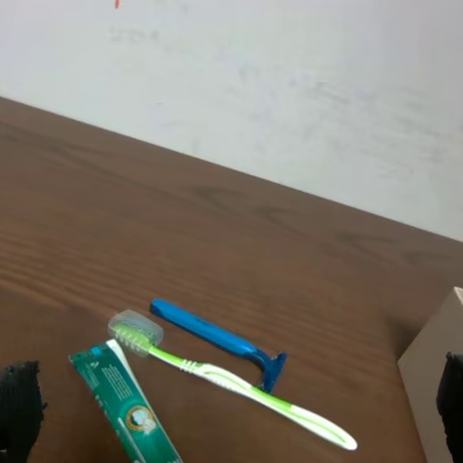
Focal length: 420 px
Is nudging the green toothpaste tube to the right in the camera frame the way to close the gap between it and the gripper?
Answer: yes
A hand reaching in from which edge of the photo is less likely to knock the green toothpaste tube, right or left?
Answer: right
